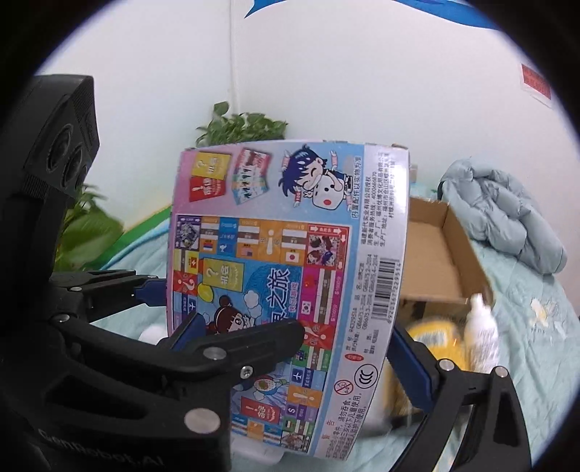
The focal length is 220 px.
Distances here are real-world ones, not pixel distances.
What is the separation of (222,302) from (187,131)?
0.906 metres

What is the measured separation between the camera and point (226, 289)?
0.367ft

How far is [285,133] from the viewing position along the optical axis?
0.937 meters

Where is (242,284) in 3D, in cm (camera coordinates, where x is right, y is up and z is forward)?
(-2.5, -1.7, 11.0)

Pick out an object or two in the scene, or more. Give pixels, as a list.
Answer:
- folded pale jacket (500,214)
- white spray bottle (480,327)

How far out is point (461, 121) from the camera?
59.5 centimetres

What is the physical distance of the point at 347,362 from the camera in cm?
9.4

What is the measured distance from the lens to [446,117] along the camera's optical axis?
24.37 inches

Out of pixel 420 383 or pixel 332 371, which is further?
pixel 332 371

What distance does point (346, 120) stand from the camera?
0.809 meters

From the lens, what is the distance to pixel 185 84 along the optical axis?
2.079 ft

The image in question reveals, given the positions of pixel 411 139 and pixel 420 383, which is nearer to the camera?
pixel 420 383

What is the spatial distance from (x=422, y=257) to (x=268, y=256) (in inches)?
14.93

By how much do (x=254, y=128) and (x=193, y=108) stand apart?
0.944 feet

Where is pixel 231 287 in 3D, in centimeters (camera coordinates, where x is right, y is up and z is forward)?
(-3.2, -1.9, 11.1)

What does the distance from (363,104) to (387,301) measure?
936 millimetres

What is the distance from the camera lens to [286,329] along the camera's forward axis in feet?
0.300

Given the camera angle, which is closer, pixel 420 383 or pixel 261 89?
pixel 420 383
